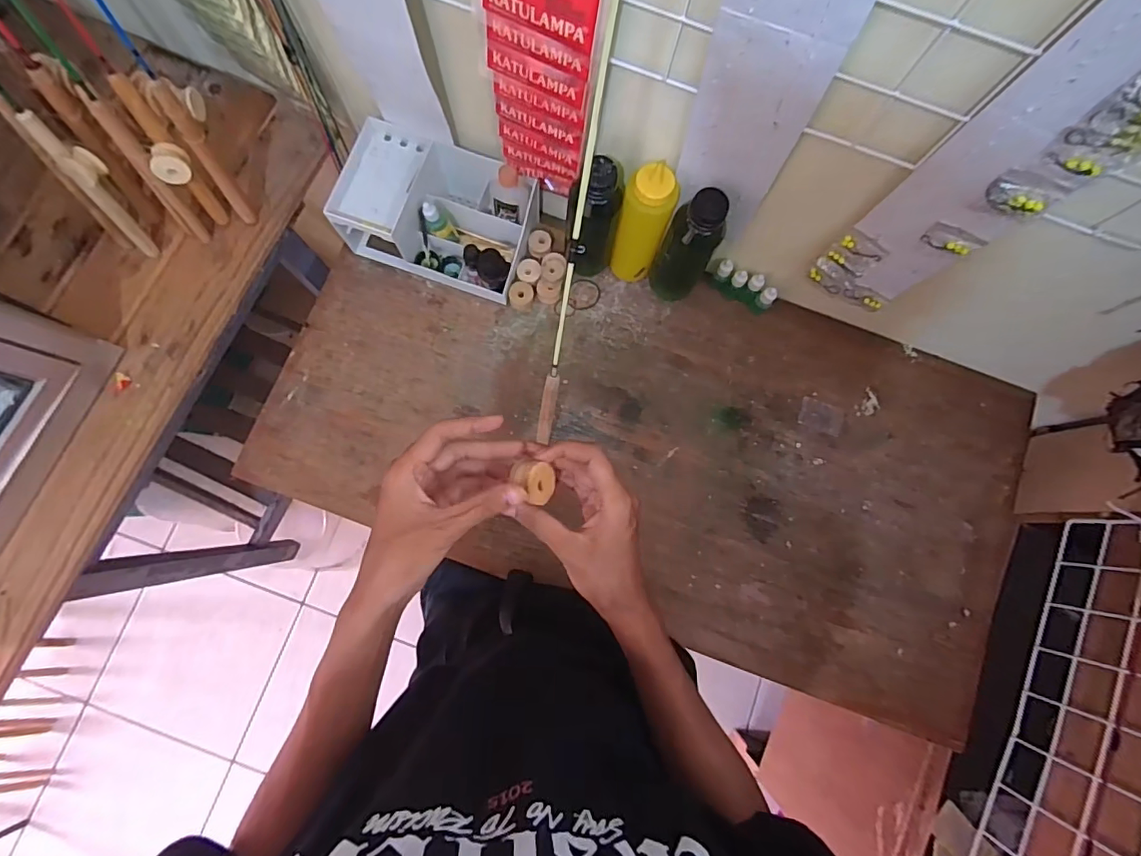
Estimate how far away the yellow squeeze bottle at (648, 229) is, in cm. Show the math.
Endpoints: (658, 161), (631, 282)
True size ≈ 15.6 cm
Apparent size = sqrt((658 - 631)^2 + (282 - 161)^2) = 124 px
Focal length ≈ 520 px
Distance from the camera = focal length * true size / apparent size = 520 * 15.6 / 124 = 65.4 cm
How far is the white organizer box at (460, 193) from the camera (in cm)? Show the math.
Endpoints: (334, 184), (527, 252)
True size ≈ 27.3 cm
Apparent size = sqrt((527 - 334)^2 + (252 - 184)^2) = 205 px
Distance from the camera = focal length * true size / apparent size = 520 * 27.3 / 205 = 69.2 cm
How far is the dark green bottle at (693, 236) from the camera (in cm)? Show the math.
Endpoints: (719, 188), (663, 299)
True size ≈ 15.4 cm
Apparent size = sqrt((719 - 663)^2 + (299 - 188)^2) = 124 px
Distance from the camera = focal length * true size / apparent size = 520 * 15.4 / 124 = 64.6 cm
